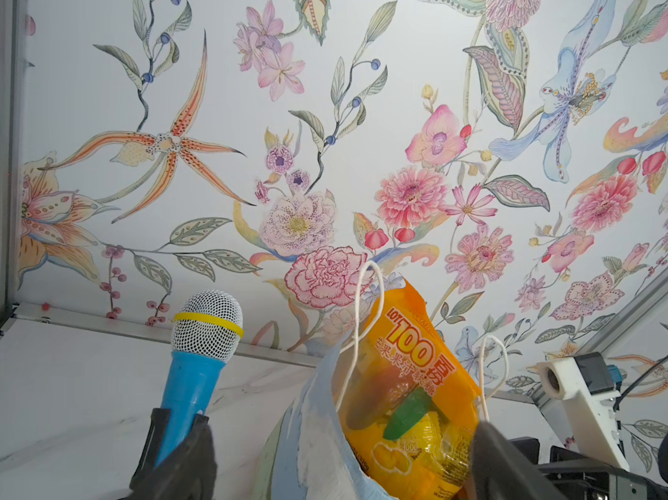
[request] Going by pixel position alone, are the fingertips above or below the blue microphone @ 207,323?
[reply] In the camera image, the fingertips are below the blue microphone @ 207,323.
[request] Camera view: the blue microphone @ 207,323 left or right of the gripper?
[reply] Left, no doubt.
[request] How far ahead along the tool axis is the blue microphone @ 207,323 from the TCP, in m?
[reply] 0.132m or so.
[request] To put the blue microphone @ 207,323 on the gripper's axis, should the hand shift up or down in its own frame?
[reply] It's down.
